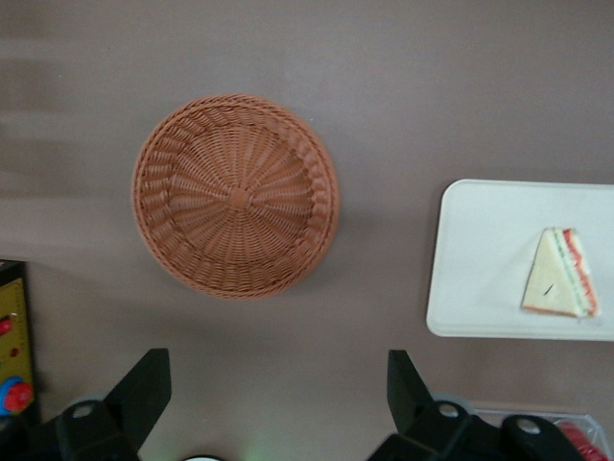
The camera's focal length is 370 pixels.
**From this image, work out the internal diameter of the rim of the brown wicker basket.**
~28 cm

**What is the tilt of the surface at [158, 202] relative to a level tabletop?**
~55 deg

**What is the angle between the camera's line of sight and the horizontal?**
~77 deg

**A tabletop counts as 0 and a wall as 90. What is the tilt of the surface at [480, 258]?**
~0 deg

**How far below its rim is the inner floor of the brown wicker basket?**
~5 cm

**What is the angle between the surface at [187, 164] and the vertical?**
~84 deg

